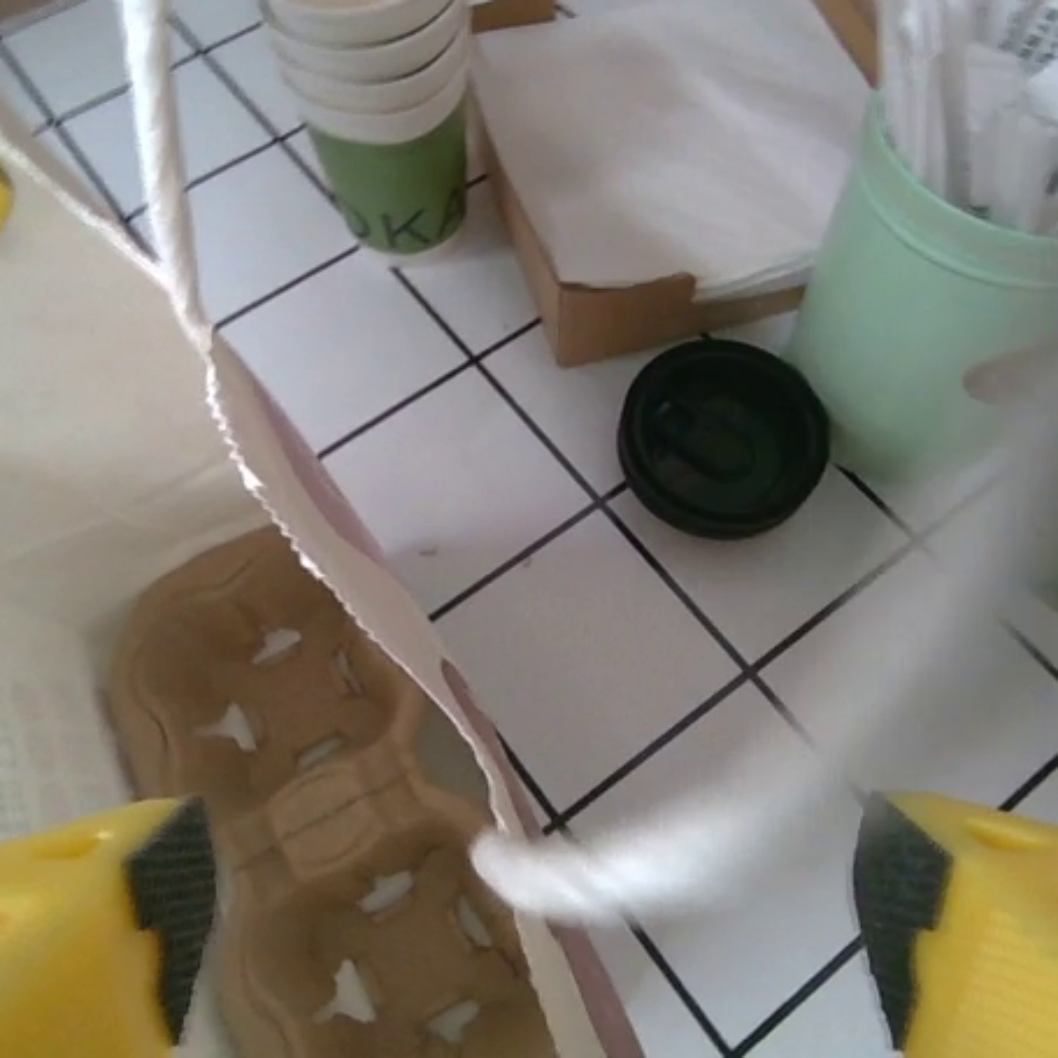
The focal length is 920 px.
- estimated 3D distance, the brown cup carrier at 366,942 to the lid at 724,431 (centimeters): 25.6
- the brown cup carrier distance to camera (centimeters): 33.2
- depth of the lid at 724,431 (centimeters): 41.4
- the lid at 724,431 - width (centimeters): 8.9
